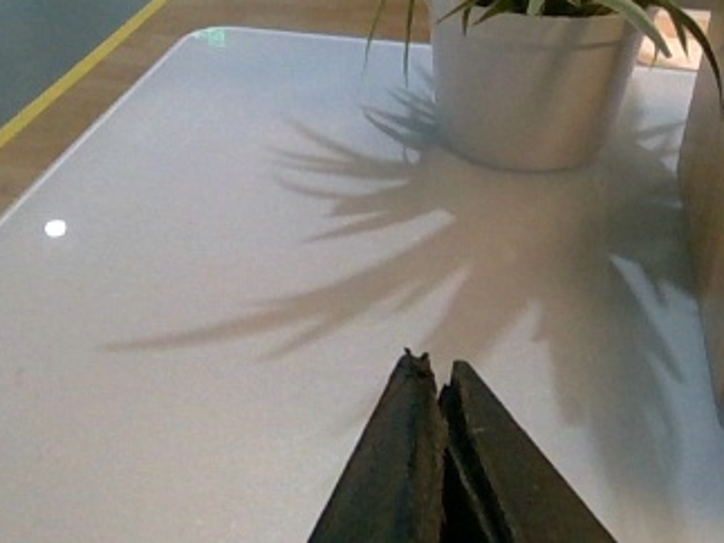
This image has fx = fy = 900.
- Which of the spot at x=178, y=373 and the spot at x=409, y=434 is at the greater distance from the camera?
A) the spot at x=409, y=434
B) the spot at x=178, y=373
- B) the spot at x=178, y=373
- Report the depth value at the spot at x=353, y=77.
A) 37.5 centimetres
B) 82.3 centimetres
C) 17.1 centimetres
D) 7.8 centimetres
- B) 82.3 centimetres
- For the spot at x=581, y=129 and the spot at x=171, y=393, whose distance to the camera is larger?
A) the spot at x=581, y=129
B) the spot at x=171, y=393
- A) the spot at x=581, y=129
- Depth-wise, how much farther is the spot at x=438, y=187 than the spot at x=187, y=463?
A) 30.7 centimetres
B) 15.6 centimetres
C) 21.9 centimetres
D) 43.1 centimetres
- C) 21.9 centimetres
